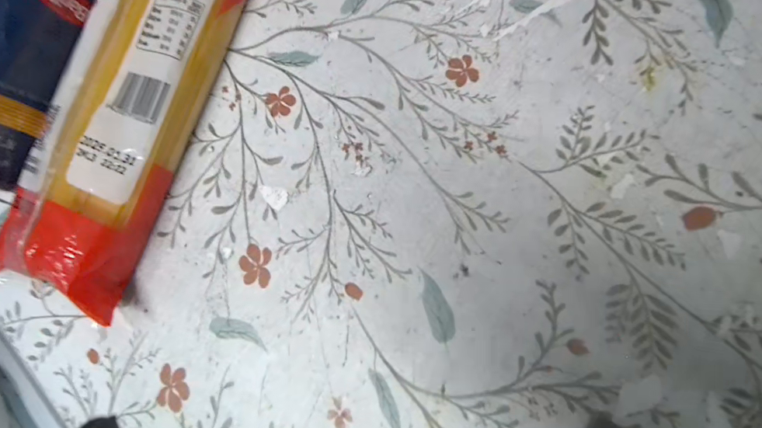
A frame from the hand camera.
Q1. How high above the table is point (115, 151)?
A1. roughly 1.2 in

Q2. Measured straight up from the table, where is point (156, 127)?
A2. roughly 1.0 in

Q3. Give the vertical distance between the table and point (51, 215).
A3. roughly 1.4 in

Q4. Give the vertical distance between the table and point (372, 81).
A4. roughly 0.0 in

